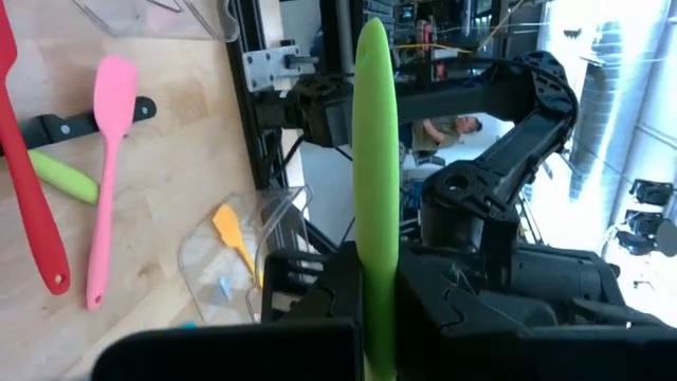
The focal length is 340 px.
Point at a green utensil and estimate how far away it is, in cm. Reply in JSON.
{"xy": [374, 102], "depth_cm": 8.2}
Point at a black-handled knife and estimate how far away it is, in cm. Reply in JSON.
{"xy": [48, 128], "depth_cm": 23.4}
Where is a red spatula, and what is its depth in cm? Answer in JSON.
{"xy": [46, 243], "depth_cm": 22.0}
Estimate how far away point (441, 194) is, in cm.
27.3
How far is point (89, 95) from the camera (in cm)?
27.6
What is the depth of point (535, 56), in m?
0.409
